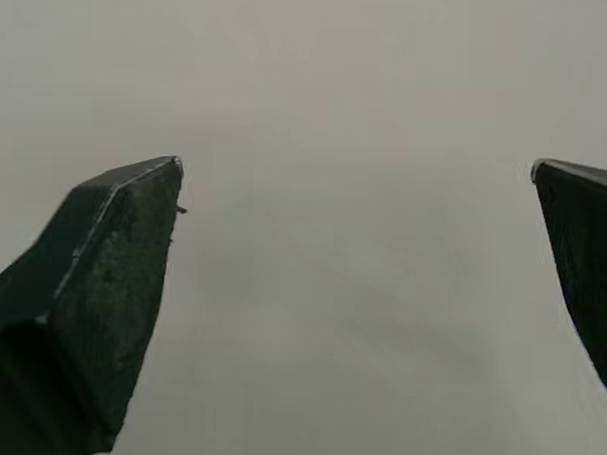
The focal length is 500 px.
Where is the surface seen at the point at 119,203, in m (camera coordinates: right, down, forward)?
(-0.026, -0.003, 0.071)

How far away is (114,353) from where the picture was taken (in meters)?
0.069

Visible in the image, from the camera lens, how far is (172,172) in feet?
0.315

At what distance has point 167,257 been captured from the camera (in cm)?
9.1

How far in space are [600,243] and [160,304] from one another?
72 mm

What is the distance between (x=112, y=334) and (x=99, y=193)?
20 millimetres

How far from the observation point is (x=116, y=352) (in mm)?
70

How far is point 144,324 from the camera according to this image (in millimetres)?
80

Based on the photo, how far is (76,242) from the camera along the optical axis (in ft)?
0.207

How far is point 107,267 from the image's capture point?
0.067 meters

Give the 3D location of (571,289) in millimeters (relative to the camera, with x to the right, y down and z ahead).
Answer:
(45, 11, 82)

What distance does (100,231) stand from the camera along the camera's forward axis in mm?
66

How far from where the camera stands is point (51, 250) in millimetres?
63

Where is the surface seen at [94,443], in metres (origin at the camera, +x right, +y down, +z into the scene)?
(-0.028, 0.029, 0.069)

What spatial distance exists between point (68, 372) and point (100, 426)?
0.011 m

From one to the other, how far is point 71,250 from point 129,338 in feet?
0.059
